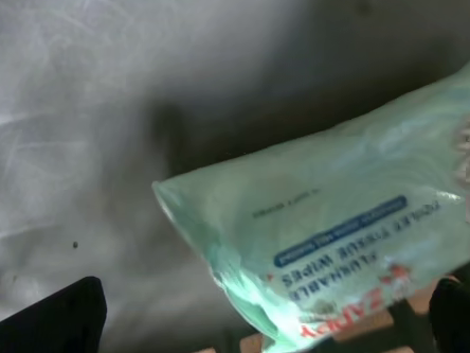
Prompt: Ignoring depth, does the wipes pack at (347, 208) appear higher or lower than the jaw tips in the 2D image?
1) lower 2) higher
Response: 2

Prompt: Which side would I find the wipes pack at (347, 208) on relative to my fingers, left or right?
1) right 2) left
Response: 1

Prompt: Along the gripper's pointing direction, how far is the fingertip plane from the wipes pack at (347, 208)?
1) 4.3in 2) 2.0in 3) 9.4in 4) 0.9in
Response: 4

